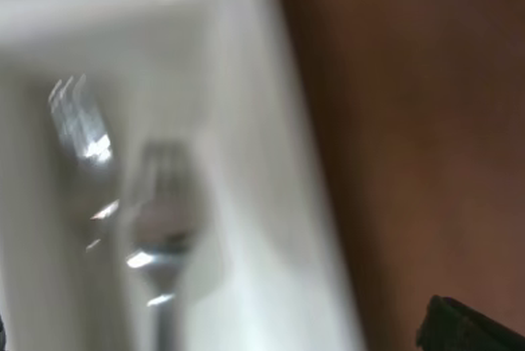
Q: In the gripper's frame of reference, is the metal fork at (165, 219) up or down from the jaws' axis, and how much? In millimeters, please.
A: It's 45 mm down in the gripper's frame.
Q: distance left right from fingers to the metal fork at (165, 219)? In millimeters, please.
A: Close to 23 mm to the left.
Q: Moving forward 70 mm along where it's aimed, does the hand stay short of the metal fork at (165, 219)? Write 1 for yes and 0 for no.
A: 1
